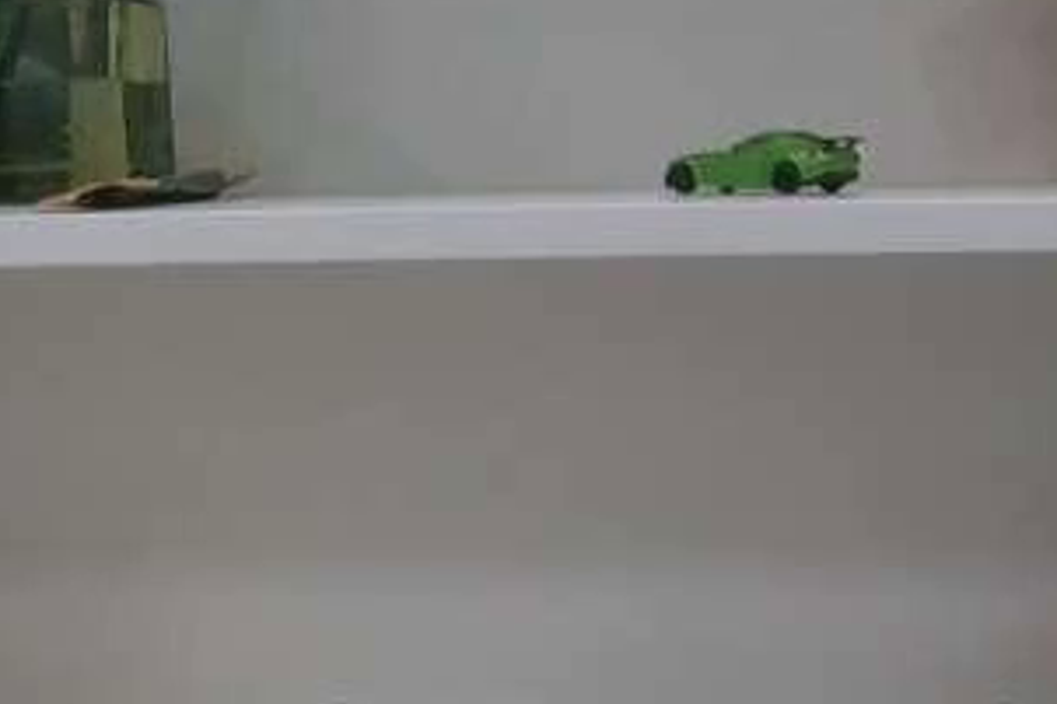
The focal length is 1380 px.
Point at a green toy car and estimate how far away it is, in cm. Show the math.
Position in the image: (782, 162)
Edges: (673, 164), (859, 164)
Span in the image = 859 - 673 = 186 px
Physical span ≈ 7.6 cm
Depth = focal length · physical span / span in the image = 1380 · 7.6 / 186 = 56.4 cm
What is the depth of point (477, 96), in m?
0.70
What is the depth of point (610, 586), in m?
0.75
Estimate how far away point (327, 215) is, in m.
0.48
